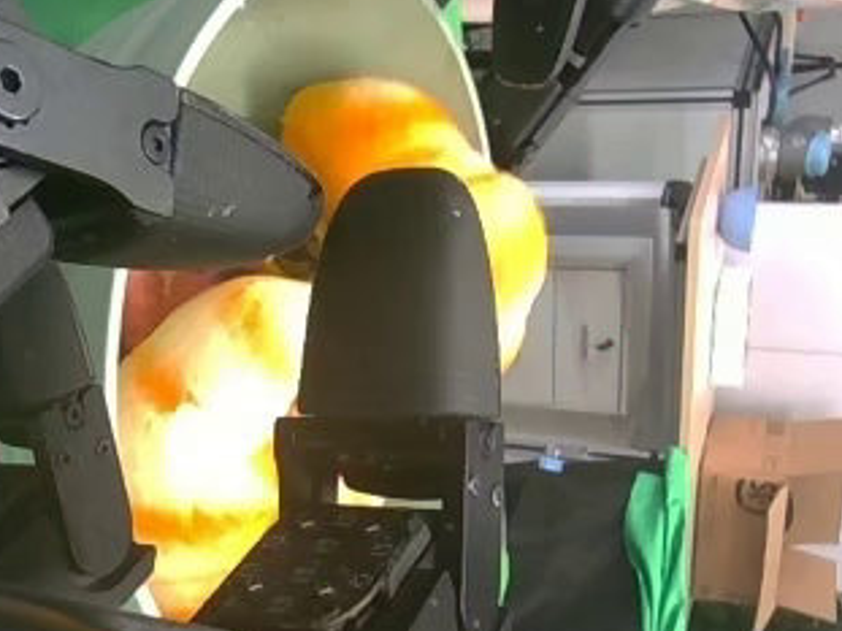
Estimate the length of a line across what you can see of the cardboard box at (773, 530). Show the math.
Physical size ~ 45.9 cm
Edges: (767, 624), (781, 422)
Apparent size = sqrt((781 - 767)**2 + (624 - 422)**2) = 202 px
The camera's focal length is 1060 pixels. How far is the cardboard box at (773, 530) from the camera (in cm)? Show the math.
Distance = focal length * physical size / apparent size = 1060 * 45.9 / 202 = 240.9 cm
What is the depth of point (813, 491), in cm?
233.3
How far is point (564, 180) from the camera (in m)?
2.325
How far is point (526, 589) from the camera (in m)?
1.197
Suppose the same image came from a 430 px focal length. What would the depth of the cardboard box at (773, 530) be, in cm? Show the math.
Distance = focal length * physical size / apparent size = 430 * 45.9 / 202 = 97.7 cm
